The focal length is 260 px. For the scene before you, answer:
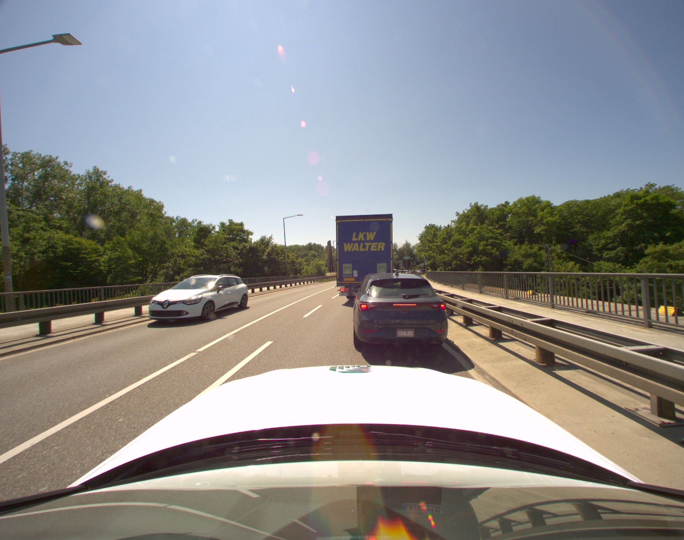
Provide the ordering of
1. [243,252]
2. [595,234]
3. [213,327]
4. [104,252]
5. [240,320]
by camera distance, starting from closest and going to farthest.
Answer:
[213,327] < [240,320] < [243,252] < [104,252] < [595,234]

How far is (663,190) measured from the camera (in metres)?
54.4

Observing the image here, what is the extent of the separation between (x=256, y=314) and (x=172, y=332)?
2958 millimetres

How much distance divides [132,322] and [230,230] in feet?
91.7

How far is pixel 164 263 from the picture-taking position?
3767 centimetres

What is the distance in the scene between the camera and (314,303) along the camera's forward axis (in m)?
12.1

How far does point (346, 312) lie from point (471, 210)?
62049mm

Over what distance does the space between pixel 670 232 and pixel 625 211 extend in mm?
6669

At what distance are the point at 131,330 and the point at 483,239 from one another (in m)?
54.3

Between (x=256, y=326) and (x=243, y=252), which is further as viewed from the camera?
(x=243, y=252)

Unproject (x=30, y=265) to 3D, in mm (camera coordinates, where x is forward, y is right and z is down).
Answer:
(30766, -38036, -348)

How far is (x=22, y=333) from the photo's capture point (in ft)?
21.1

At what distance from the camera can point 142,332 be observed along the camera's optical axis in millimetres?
6777

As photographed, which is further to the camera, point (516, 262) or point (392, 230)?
point (516, 262)

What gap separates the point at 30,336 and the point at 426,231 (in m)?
60.1

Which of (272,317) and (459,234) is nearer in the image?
(272,317)

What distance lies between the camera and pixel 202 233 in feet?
107

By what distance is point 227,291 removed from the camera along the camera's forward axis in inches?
379

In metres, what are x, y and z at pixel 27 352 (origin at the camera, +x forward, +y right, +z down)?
(5.12, -6.39, 1.67)

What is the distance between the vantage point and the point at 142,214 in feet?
189

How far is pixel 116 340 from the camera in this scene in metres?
6.09

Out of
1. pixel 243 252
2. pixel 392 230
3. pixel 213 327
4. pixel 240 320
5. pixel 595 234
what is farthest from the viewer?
pixel 595 234

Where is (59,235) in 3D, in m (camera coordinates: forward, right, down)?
(30.52, -34.23, -3.84)
